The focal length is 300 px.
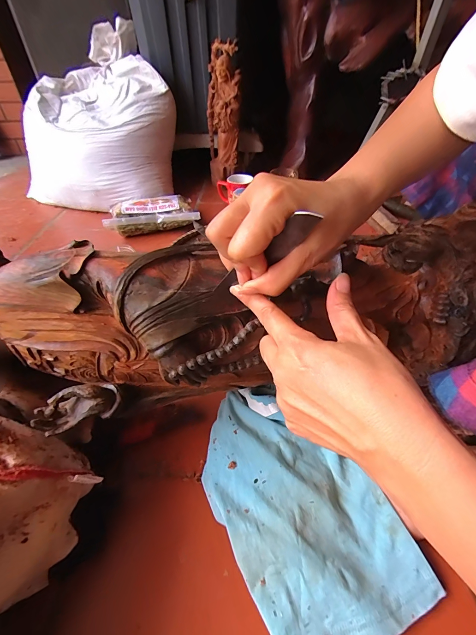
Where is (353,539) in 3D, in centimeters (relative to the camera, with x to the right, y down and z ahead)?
(12.0, 23.1, 30.8)

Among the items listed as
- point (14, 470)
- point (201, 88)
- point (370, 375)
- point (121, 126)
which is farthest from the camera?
point (201, 88)

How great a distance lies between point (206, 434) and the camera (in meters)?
0.395

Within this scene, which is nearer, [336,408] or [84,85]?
[336,408]

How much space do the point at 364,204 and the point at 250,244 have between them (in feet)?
0.328

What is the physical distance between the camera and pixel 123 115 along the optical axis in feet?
2.724

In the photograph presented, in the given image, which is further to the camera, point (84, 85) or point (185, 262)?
point (84, 85)

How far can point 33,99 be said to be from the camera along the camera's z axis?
0.890 meters

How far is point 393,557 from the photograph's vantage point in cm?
30.0

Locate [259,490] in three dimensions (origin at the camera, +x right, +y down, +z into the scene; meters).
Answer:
(0.024, 0.188, 0.322)

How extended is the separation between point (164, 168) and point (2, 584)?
0.958 metres

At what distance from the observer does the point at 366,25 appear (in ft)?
2.493

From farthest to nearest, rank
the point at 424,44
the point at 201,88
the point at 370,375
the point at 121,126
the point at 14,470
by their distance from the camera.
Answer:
1. the point at 201,88
2. the point at 121,126
3. the point at 424,44
4. the point at 14,470
5. the point at 370,375

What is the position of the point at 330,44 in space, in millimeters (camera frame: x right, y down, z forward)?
(249, -735, 797)

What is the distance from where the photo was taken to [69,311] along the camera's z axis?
268mm

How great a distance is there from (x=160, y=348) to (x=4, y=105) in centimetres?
167.9

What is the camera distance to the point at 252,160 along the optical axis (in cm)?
106.4

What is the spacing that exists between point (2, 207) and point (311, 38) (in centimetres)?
104.8

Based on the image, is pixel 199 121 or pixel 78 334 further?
pixel 199 121

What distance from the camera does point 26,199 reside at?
100.6cm

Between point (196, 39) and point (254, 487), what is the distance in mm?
1104

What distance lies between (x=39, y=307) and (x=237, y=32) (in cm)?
97.6

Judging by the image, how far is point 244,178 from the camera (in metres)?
0.847
